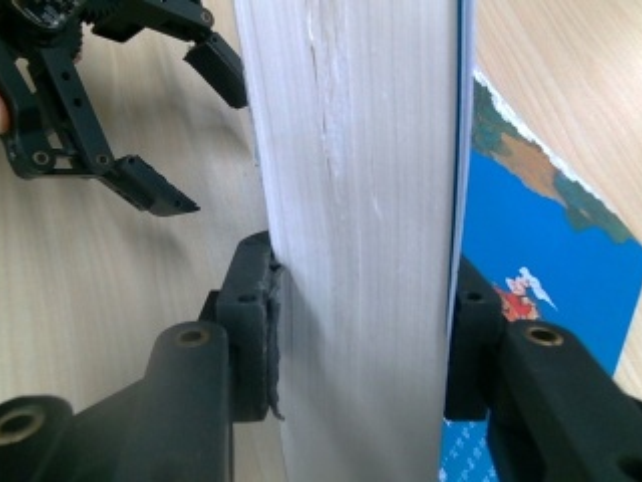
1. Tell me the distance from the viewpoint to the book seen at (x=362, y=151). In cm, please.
7.6
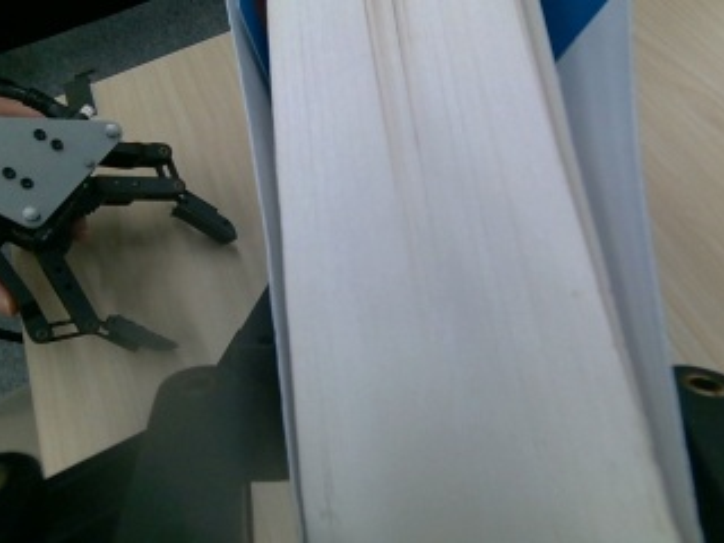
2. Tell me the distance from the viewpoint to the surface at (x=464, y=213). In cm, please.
6.9
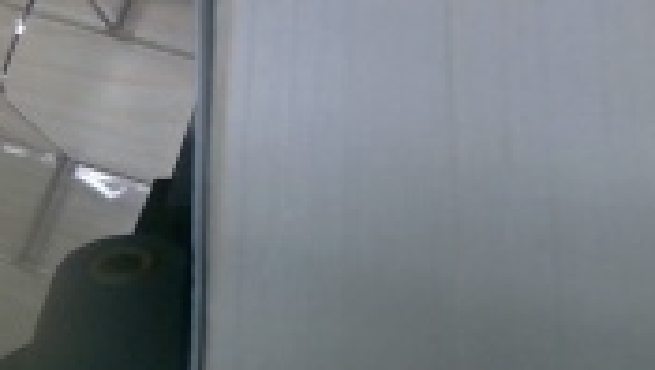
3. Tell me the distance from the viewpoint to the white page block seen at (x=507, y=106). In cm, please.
6.6
